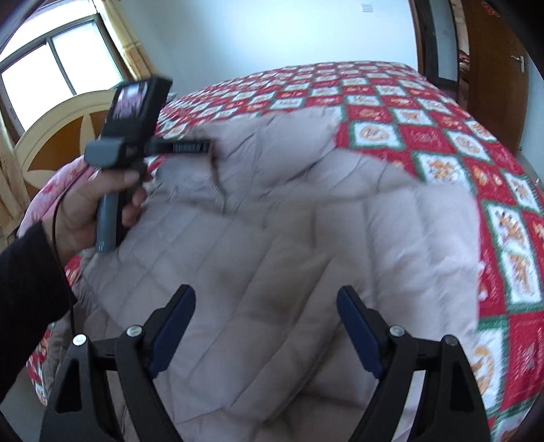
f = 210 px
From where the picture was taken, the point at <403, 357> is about 52 mm away.
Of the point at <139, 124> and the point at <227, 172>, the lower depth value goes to the point at <139, 124>.
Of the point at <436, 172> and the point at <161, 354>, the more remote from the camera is the point at <436, 172>.
